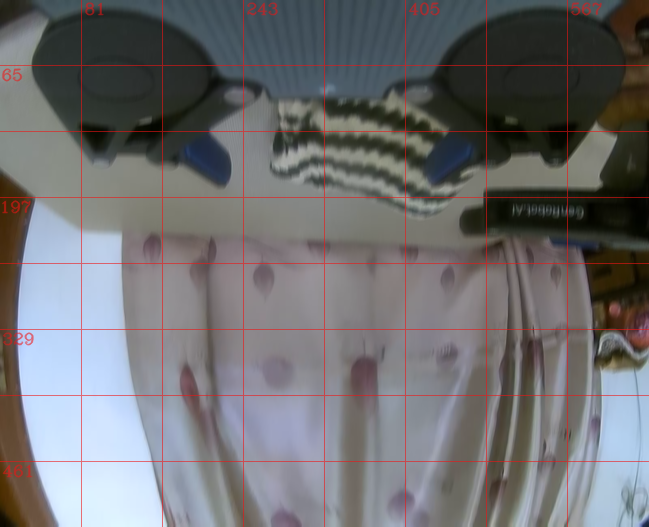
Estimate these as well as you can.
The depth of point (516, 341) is 74.4 centimetres.
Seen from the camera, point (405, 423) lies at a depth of 71.4 centimetres.
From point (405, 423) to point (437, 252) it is 50.3 centimetres.
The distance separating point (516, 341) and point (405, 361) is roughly 35.7 centimetres.
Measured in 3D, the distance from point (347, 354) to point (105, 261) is 68.1 centimetres.
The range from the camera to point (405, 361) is 75.4 centimetres.
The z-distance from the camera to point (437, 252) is 85.7 centimetres.
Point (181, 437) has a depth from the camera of 57.5 centimetres.
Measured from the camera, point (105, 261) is 64.8 centimetres away.
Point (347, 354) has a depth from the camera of 68.6 centimetres.
